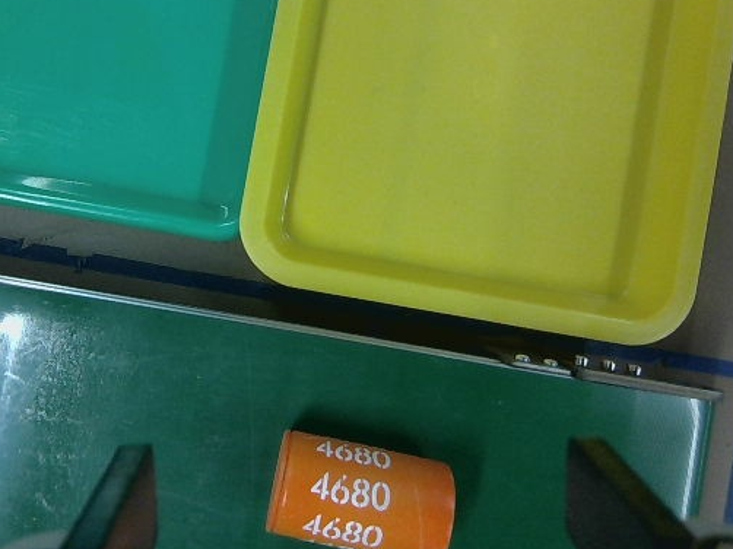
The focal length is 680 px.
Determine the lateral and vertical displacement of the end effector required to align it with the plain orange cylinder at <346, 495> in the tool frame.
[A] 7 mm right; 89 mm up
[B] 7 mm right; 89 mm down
B
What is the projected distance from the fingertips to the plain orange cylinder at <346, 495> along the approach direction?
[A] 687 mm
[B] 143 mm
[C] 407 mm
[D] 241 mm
B
